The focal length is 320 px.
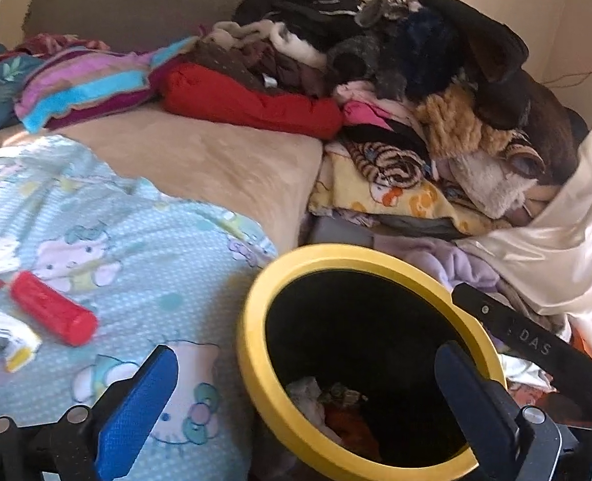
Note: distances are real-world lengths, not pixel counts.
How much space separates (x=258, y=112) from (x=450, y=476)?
2.706 feet

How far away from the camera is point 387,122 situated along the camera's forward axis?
33.21 inches

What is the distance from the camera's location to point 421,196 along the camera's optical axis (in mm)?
861

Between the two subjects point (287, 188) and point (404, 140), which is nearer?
point (287, 188)

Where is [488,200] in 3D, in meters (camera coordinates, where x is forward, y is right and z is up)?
(0.755, 0.532, 0.121)

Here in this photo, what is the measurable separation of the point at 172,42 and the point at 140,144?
105.4cm

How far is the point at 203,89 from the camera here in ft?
2.369

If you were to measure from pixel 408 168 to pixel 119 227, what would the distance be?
2.435 feet

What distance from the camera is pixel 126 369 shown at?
7.50 inches

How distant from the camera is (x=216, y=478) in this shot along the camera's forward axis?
0.171 meters

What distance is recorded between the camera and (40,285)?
0.644 feet

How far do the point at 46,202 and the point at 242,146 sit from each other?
435mm

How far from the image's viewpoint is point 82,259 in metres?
0.264

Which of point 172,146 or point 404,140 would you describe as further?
point 404,140

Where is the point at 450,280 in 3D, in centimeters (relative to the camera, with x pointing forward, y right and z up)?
(63.6, 34.3, -8.5)

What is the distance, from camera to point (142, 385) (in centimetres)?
8.0

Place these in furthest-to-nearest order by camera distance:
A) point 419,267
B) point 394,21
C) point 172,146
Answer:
point 394,21
point 419,267
point 172,146
